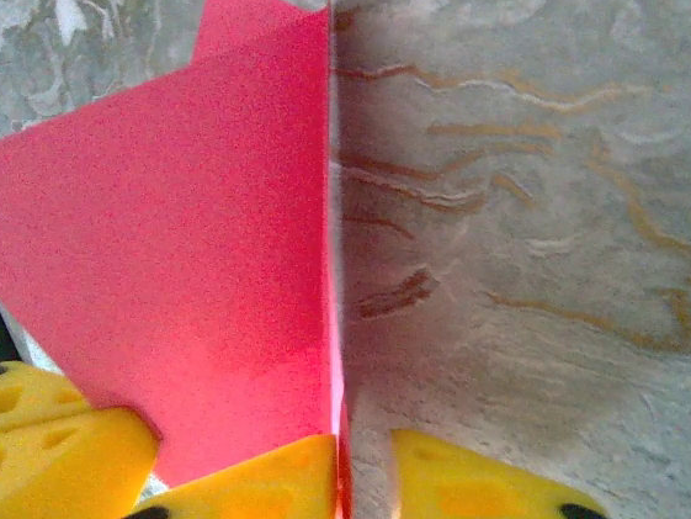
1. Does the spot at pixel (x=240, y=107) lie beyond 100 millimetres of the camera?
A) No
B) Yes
A) No
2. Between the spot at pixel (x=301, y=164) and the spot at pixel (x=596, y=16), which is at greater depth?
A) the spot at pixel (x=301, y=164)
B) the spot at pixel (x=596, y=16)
A) the spot at pixel (x=301, y=164)
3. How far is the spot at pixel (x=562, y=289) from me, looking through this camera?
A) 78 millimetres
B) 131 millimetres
A) 78 millimetres
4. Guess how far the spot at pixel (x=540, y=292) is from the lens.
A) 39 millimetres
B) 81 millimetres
B) 81 millimetres
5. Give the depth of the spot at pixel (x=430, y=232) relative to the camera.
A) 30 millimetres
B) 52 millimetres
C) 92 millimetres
C) 92 millimetres
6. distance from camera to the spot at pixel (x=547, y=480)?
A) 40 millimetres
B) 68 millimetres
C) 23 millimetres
B) 68 millimetres
